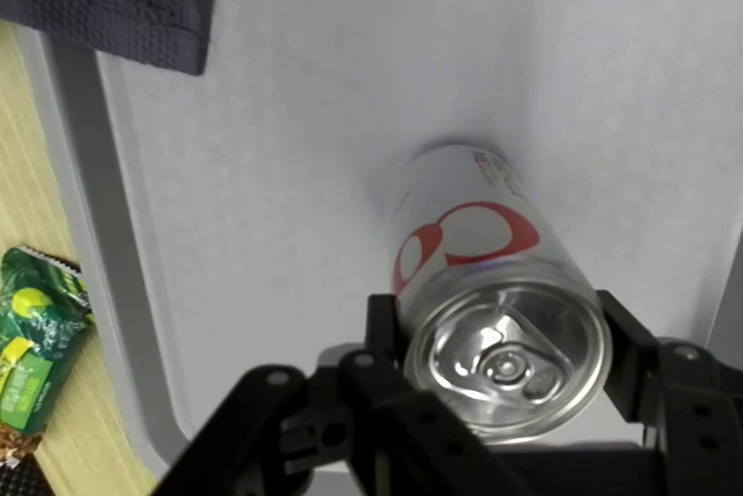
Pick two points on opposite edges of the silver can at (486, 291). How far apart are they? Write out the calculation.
Real span ≈ 5.2 cm
Endpoints: (409, 344), (560, 242)
Span in the image = √((560 - 409)² + (344 - 242)²) = 182 px
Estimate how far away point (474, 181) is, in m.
0.184
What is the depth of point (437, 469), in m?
0.079
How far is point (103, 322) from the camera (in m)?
0.258
